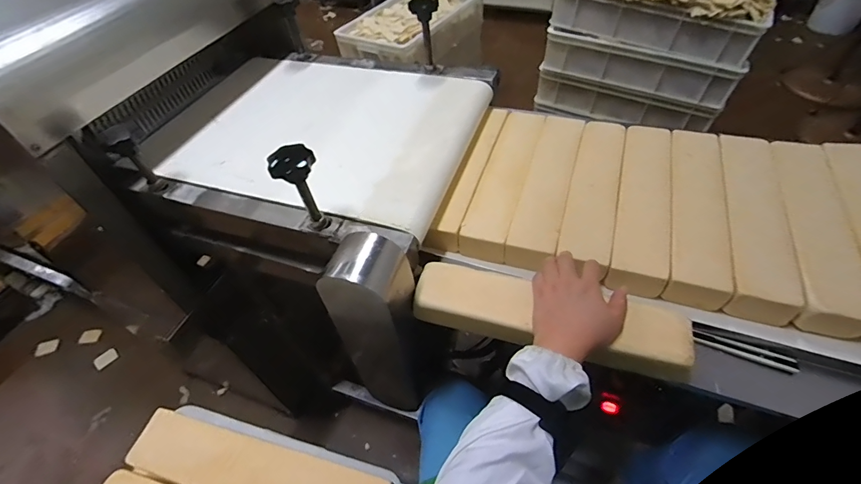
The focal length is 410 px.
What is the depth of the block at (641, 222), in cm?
70.1
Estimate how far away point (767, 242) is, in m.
0.63
